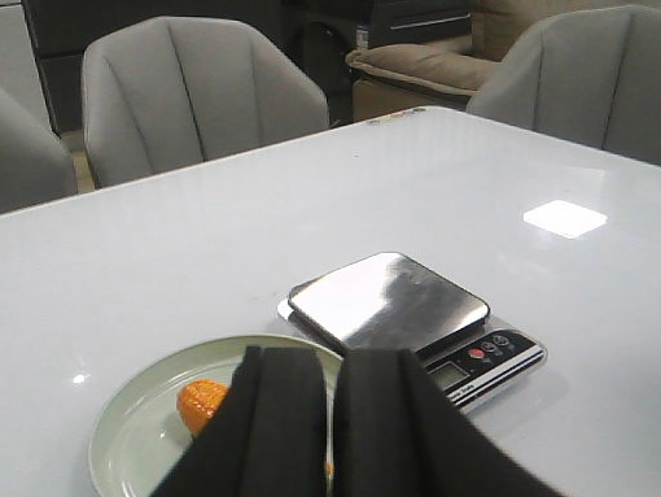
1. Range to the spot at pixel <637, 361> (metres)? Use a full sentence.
In camera coordinates, the spot at pixel <637, 361> has a depth of 0.536 metres.
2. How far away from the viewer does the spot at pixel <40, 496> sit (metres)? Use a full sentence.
The depth of the spot at pixel <40, 496> is 0.430 metres.
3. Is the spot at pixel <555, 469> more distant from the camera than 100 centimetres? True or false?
false
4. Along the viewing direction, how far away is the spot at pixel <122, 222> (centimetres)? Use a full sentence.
The spot at pixel <122, 222> sits 80.5 centimetres from the camera.
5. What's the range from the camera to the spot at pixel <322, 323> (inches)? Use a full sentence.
Seen from the camera, the spot at pixel <322, 323> lies at a depth of 20.8 inches.
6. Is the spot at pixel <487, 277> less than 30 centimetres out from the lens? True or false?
false
